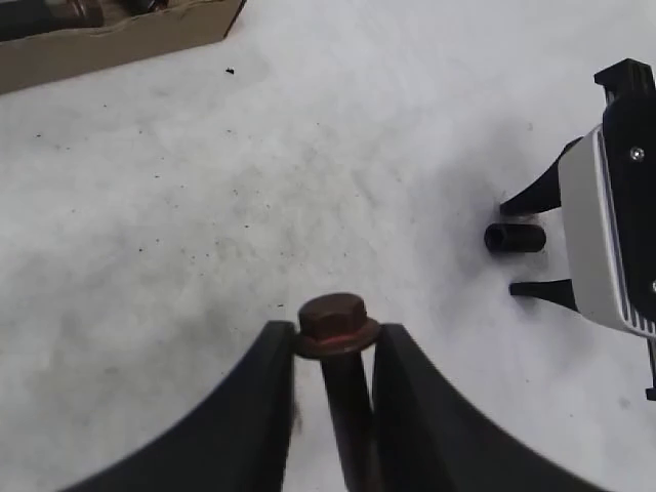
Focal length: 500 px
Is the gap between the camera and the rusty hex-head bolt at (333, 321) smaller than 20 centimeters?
Yep.
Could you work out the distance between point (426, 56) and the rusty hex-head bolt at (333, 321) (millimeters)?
273 millimeters or so.
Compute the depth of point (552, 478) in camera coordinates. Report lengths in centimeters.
About 6.2 centimeters from the camera.
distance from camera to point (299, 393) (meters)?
0.223 meters from the camera.
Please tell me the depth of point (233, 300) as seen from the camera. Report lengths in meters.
The depth is 0.222 meters.
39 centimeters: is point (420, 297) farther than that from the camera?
Nope.
